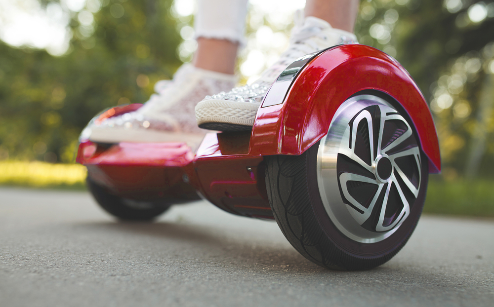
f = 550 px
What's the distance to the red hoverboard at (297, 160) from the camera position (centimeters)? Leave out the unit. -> 56
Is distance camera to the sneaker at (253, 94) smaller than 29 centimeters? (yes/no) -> no
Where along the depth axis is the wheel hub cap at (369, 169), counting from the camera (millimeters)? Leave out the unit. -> 593
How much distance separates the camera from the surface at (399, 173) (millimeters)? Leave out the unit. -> 624
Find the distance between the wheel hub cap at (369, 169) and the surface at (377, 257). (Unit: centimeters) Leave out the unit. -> 11
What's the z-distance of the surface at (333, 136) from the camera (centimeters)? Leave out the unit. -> 58
